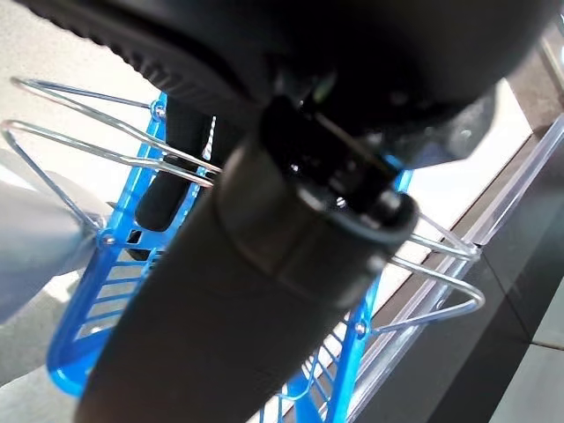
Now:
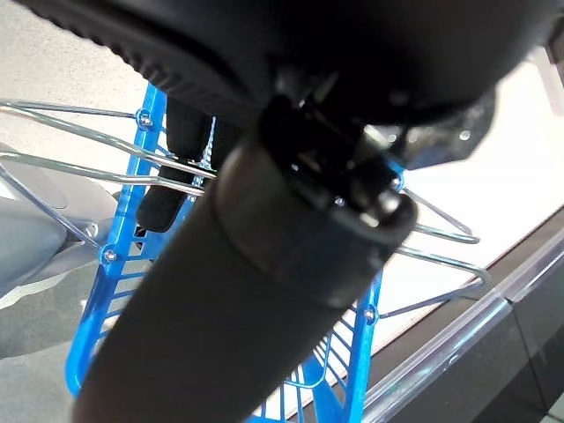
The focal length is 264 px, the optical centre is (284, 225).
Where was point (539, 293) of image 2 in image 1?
[503, 236]
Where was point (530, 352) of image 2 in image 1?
[504, 289]
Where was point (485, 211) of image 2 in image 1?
[444, 174]
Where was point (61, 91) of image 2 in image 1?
[31, 111]
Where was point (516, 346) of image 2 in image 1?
[492, 285]
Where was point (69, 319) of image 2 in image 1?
hidden
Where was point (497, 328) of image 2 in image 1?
[472, 270]
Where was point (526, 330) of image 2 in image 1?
[498, 269]
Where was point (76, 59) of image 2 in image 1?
[42, 79]
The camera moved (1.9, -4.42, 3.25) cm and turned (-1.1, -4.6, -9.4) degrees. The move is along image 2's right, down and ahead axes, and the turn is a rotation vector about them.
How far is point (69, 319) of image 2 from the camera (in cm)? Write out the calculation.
In image 1: hidden, so can't triangulate
Depth by eye ~ 42.1 cm
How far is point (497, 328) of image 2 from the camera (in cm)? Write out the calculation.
In image 1: (472, 270)
Lens distortion: small
Without the rotation = (472, 270) rotated by (1.1, 4.6, 9.4) degrees = (495, 301)
Shift in y = 301 - 328 = -27 px
Pixels from centre = 301 - 225 = 76 px
Depth = (focal length * move down - pixels from centre * move ahead) / shift = (264 * (-4.42) - 76 * 3.25) / (-27) = (-1166.88 - 247) / (-27) = -1413.88 / (-27) = 52.4 cm
